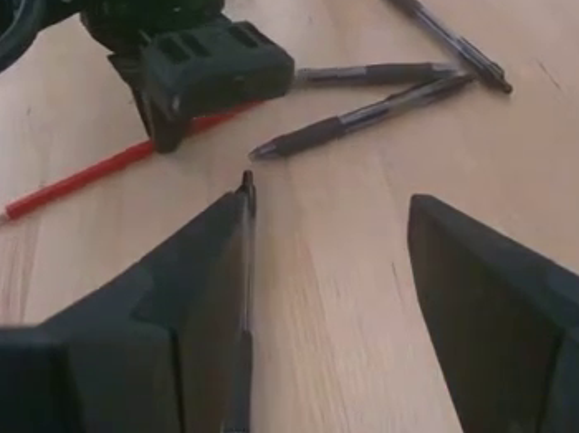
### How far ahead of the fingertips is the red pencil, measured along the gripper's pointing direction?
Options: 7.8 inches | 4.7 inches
7.8 inches

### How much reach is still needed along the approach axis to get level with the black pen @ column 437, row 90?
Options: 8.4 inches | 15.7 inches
8.4 inches

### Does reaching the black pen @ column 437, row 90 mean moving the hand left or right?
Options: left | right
right

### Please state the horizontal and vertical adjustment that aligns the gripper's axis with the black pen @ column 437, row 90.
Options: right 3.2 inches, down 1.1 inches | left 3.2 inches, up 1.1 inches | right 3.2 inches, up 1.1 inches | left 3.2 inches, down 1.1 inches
right 3.2 inches, down 1.1 inches

